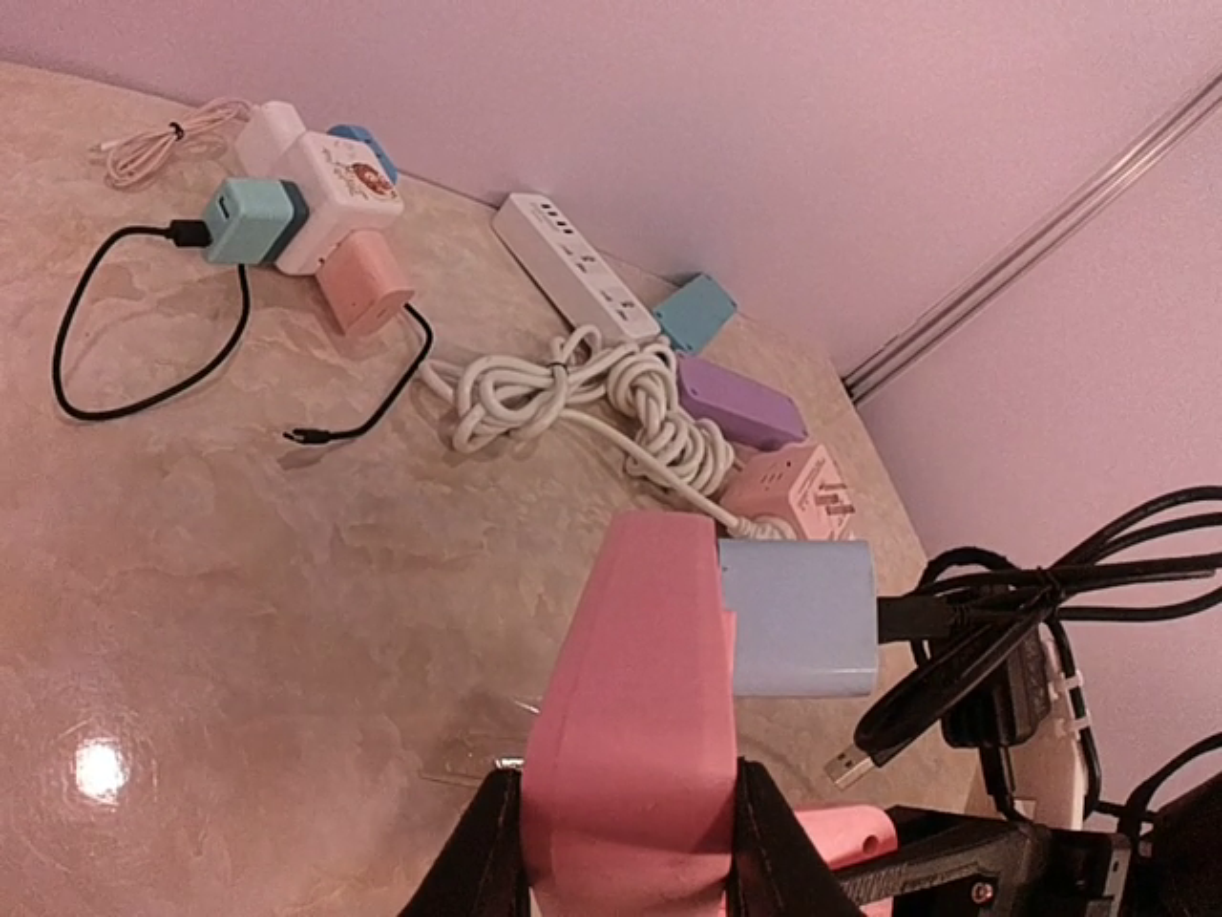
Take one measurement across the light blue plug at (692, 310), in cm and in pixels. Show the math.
True size ~ 5.0 cm
Edge pixels: (676, 291), (712, 335)
Size in pixels = sqrt((712 - 676)**2 + (335 - 291)**2) = 57 px
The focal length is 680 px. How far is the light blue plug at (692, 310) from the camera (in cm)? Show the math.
Depth = focal length * true size / size in pixels = 680 * 5.0 / 57 = 59.6 cm
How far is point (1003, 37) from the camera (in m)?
0.457
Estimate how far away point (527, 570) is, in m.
0.347
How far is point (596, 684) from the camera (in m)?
0.103
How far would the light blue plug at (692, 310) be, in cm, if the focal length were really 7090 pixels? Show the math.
Depth = focal length * true size / size in pixels = 7090 * 5.0 / 57 = 621.9 cm
